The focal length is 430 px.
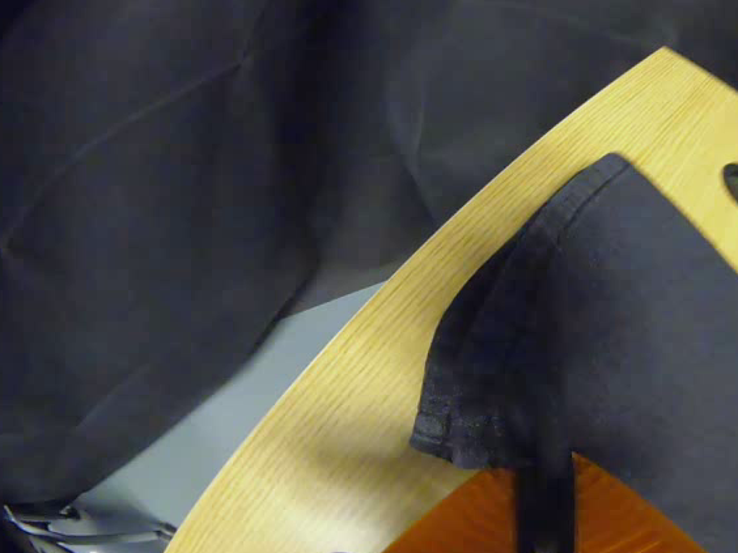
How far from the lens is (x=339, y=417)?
15.4 cm

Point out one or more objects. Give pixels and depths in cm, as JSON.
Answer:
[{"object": "jeans", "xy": [679, 371], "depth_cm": 13.2}]

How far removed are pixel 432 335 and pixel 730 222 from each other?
0.175 meters

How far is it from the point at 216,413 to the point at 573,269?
1.004 meters

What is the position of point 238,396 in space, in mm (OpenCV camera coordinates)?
(-342, 311, 961)

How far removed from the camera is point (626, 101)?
0.665ft

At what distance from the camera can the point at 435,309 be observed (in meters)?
0.162

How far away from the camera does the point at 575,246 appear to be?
162mm

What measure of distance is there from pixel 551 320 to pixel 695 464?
0.096 meters

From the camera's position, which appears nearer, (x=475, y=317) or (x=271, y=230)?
(x=475, y=317)

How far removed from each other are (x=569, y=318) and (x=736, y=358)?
0.085 meters

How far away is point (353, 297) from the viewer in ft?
3.371

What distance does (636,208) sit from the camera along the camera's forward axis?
0.166 metres

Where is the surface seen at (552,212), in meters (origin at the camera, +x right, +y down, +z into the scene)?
(0.078, -0.033, 0.167)

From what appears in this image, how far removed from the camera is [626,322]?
0.476 feet

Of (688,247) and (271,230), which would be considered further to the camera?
(271,230)

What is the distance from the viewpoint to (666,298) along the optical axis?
14.5cm

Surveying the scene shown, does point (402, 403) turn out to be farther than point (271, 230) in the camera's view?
No
